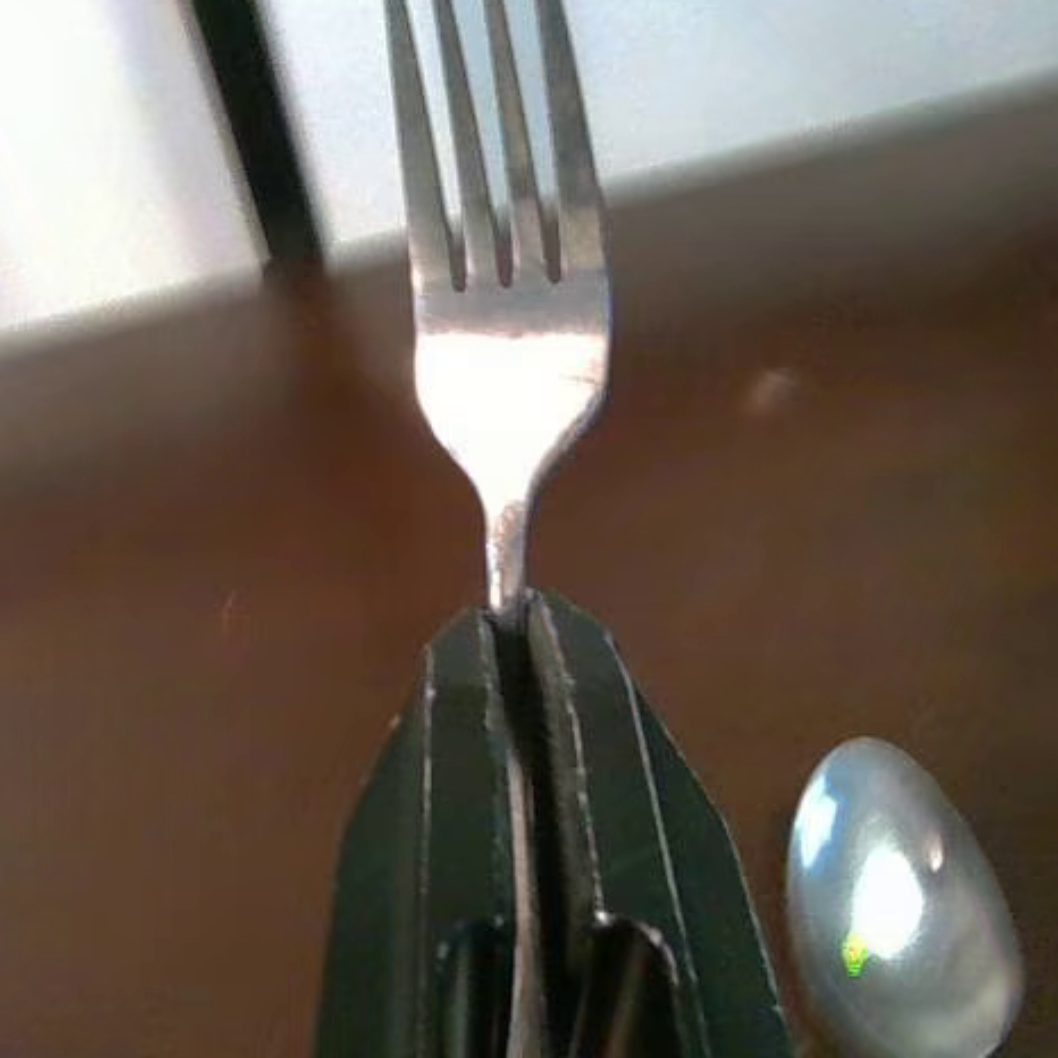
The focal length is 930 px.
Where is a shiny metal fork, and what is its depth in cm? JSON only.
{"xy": [509, 298], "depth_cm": 12.2}
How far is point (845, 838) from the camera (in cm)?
19.8
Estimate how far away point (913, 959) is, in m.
0.181
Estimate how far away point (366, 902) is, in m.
0.069
